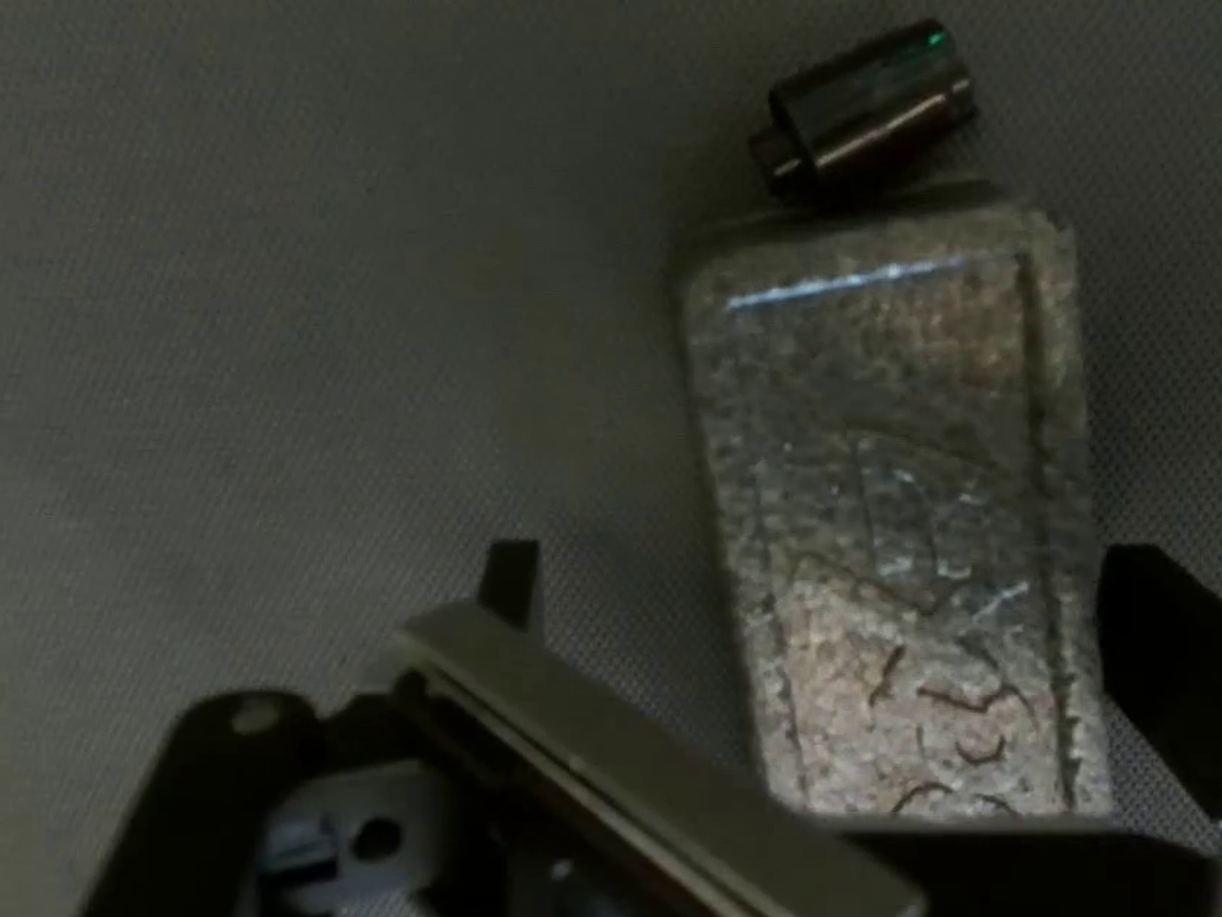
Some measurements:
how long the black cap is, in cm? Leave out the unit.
3.0

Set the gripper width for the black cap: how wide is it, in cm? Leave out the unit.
1.7

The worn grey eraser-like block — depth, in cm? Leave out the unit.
13.8

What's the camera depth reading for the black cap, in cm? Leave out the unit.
14.4

